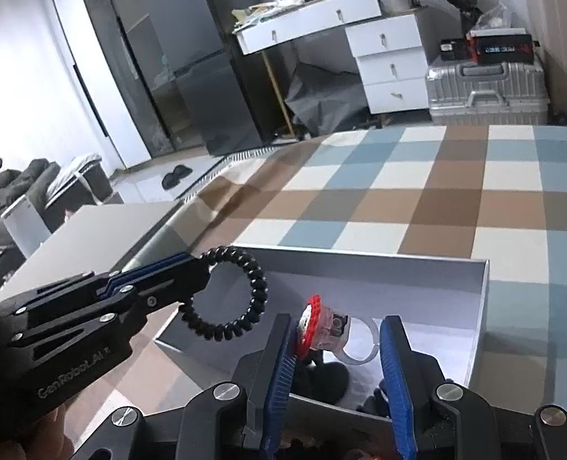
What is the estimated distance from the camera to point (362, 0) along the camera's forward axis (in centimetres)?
124.9

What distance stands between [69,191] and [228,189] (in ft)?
4.519

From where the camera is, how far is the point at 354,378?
19.8 centimetres

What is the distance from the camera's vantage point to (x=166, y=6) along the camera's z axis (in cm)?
167.6

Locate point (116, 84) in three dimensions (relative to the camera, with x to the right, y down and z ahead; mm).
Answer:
(-1403, -1166, 2431)

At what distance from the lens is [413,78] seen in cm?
139.4

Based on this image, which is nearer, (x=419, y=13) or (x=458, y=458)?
(x=458, y=458)

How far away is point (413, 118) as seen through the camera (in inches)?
60.21

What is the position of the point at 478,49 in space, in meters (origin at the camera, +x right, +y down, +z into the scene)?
(0.673, -0.662, 0.983)

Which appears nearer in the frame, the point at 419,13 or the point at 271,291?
the point at 271,291

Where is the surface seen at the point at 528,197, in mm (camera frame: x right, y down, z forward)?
(229, -33, 267)

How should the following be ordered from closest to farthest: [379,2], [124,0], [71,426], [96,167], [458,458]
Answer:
[458,458]
[71,426]
[379,2]
[96,167]
[124,0]

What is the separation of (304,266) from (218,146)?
214.6 cm

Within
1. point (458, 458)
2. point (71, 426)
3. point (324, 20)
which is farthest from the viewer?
point (324, 20)

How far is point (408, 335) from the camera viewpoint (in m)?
0.209

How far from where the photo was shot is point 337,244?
1.056 feet

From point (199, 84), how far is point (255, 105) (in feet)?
1.312

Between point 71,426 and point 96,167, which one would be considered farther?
point 96,167

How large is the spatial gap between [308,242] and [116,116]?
2938 millimetres

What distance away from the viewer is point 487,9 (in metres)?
1.266

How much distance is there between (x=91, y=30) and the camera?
84.31 inches

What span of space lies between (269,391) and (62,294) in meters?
0.145

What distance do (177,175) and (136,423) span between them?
2332 mm
